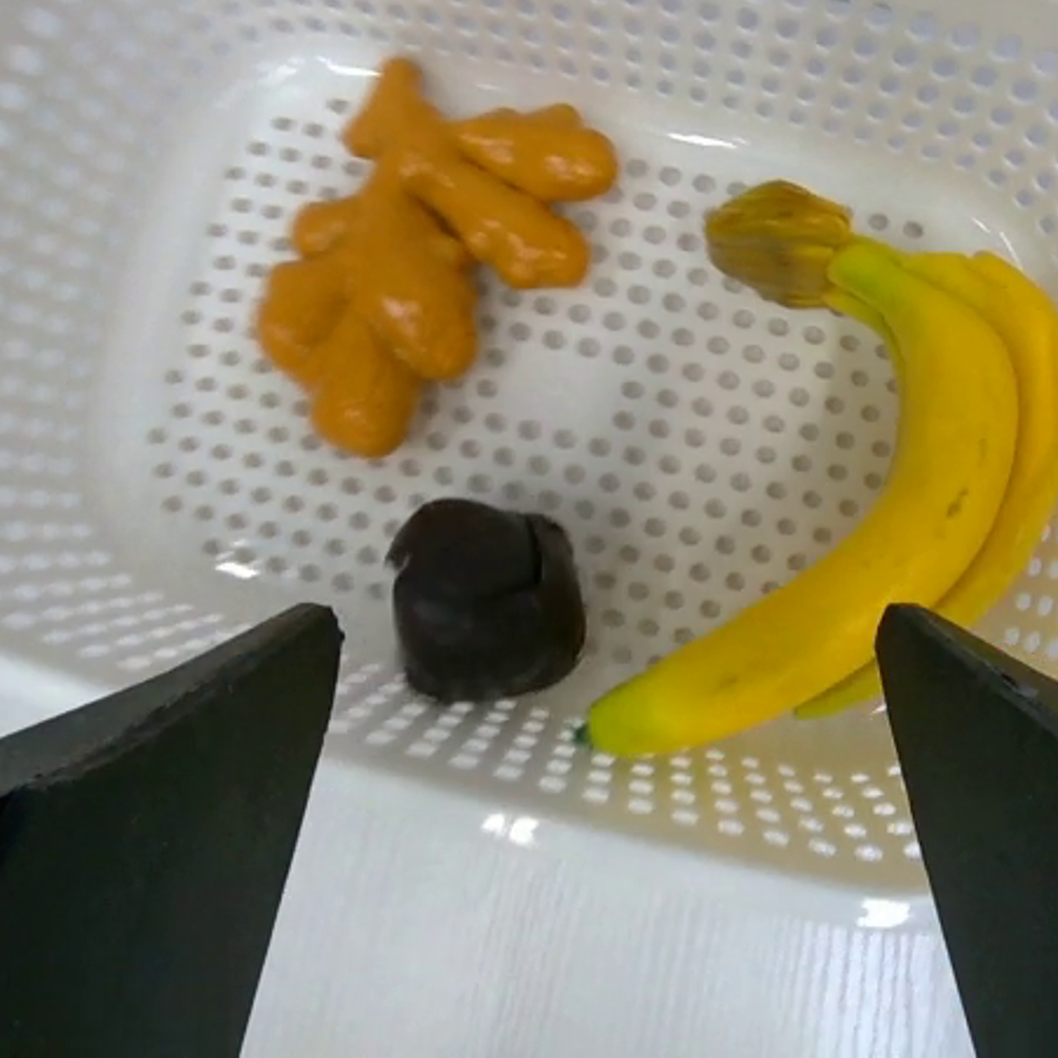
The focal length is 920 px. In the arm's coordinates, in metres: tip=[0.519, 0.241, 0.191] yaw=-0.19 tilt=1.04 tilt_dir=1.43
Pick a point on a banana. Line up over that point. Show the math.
Banana: pixel (803, 636)
Spot straight below the gripper: (645, 644)
Error right in the picture ≈ 0.043 m
Error up in the picture ≈ 0.000 m
Picture right, in the arm's axes = (cos(yaw), sin(yaw)) = (cos(-0.19), sin(-0.19)) = (0.982, -0.189)
Picture up, in the arm's axes = (-sin(yaw), cos(yaw)) = (0.189, 0.982)
Move = error right × picture right + error up × picture up = 0.043 × (0.982, -0.189) + 0.000 × (0.189, 0.982) = (0.042, -0.008) m
New position = tip + move = (0.519, 0.241) + (0.042, -0.008) = (0.561, 0.233) m
Distance to move = √(0.042² + (-0.008)²) = 0.043 m
Lined up before the move (within 0.02 m)? 0.043 ≥ 0.02, so no
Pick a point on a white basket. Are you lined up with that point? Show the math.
White basket: pixel (109, 489)
Spot straight below the gripper: (645, 644)
Error right in the picture ≈ -0.178 m
Error up in the picture ≈ 0.049 m
Picture right, in the arm's axes = (cos(yaw), sin(yaw)) = (cos(-0.19), sin(-0.19)) = (0.982, -0.189)
Picture up, in the arm's axes = (-sin(yaw), cos(yaw)) = (0.189, 0.982)
Move = error right × picture right + error up × picture up = -0.178 × (0.982, -0.189) + 0.049 × (0.189, 0.982) = (-0.166, 0.082) m
New position = tip + move = (0.519, 0.241) + (-0.166, 0.082) = (0.353, 0.323) m
Distance to move = √((-0.166)² + 0.082²) = 0.185 m
Lined up (within 0.02 m)? 0.185 ≥ 0.02, so no
